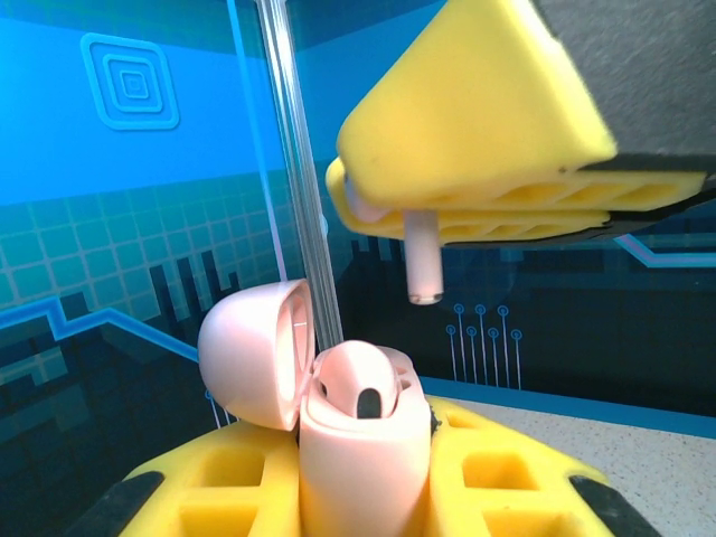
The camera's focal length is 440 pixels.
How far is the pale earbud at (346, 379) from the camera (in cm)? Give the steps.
Physical size ≈ 1.2 cm
Edge pixels: (318, 379), (397, 379)
Apparent size = 397 − 318 = 79 px
Distance from the camera = focal length × physical size ÷ apparent size = 440 × 1.2 ÷ 79 = 6.7 cm
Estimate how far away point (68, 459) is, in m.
0.499
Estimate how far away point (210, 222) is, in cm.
66.8
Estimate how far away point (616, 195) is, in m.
0.075
